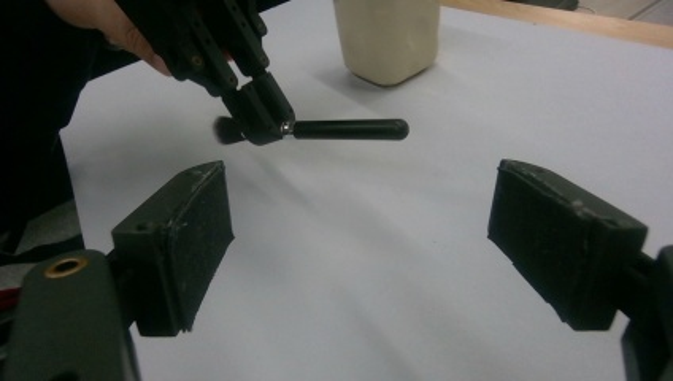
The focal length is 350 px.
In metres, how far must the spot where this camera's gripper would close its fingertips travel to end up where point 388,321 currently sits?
0.095

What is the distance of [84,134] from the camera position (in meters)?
0.402

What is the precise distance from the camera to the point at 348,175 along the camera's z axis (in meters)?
0.269

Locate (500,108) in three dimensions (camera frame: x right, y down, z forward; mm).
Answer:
(141, -70, 293)

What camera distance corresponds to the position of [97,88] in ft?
1.607

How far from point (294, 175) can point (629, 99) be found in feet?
0.898

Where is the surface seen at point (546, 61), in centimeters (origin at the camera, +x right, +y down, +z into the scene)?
(20.5, -12.6, 33.3)

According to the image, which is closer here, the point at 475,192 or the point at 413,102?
the point at 475,192

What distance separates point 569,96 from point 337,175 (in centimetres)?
20.8

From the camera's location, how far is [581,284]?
2.85 inches

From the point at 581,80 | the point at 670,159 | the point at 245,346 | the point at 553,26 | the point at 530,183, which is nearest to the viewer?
the point at 530,183

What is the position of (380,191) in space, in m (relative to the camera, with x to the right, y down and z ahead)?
(0.032, 0.001, 0.251)

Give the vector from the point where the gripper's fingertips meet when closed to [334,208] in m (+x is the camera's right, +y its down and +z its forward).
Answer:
(-0.010, 0.007, 0.134)

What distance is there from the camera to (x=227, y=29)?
215mm

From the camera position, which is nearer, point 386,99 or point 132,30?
point 132,30

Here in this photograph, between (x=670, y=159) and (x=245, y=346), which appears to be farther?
(x=670, y=159)

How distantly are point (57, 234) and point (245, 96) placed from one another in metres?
1.270

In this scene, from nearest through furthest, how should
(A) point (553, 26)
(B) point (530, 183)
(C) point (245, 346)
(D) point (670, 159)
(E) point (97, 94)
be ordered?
(B) point (530, 183) → (C) point (245, 346) → (D) point (670, 159) → (A) point (553, 26) → (E) point (97, 94)

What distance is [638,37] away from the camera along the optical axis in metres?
0.344

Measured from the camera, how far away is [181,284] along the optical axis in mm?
72

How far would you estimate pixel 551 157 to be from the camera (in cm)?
24.2

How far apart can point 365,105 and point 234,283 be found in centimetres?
20.6

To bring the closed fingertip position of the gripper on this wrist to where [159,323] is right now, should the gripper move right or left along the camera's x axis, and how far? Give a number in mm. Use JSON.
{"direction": "left", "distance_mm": 46}

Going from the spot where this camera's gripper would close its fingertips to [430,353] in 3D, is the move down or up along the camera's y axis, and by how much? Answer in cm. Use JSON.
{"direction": "down", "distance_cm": 7.2}

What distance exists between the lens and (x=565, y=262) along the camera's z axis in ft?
0.250

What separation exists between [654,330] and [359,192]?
19.6cm

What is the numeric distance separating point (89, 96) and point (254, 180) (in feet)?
1.165
